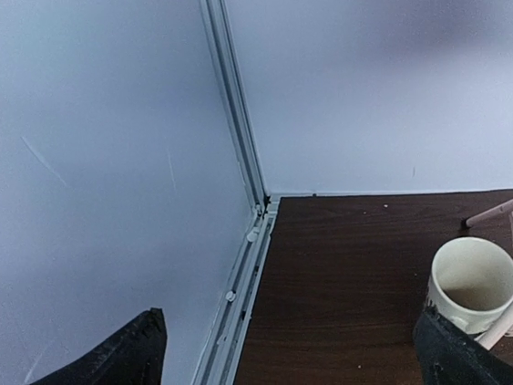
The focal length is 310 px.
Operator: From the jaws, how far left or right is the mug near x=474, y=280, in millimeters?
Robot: Right by 207 mm.
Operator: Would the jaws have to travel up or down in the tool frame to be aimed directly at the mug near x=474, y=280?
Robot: Down.
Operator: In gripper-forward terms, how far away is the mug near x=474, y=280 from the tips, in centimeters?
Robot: 15.1 cm.
